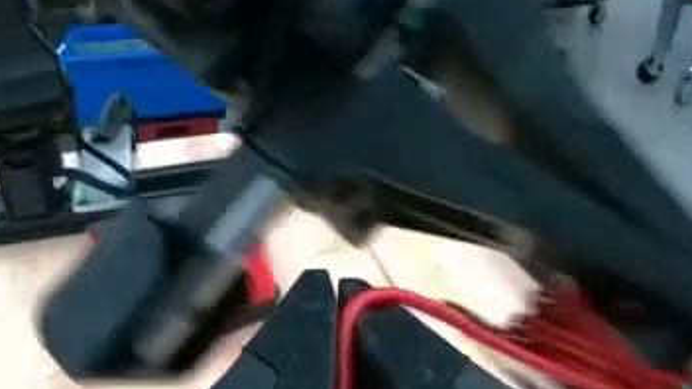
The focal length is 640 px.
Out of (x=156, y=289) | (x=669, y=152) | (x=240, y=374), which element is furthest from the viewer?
(x=669, y=152)

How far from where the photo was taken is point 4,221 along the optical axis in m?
0.502

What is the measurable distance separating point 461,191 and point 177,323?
0.199 ft

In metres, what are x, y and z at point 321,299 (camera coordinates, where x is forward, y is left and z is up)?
(0.093, 0.004, -0.015)

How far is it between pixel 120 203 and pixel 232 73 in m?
0.434

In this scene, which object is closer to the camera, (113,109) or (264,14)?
(264,14)

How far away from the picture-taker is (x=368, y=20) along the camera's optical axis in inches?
4.83

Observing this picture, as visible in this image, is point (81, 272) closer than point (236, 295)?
Yes

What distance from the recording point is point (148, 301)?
0.116 metres

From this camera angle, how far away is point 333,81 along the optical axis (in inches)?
4.89

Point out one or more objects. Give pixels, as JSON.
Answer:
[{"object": "thin red cord", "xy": [569, 350]}]

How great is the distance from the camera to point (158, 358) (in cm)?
12.5

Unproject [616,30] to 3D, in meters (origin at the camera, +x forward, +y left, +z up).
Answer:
(3.755, -1.508, 0.927)

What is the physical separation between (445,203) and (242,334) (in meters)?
0.314

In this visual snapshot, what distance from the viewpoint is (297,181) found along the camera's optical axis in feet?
0.402

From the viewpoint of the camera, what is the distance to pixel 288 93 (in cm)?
12.6

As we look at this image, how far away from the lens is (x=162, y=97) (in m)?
1.778
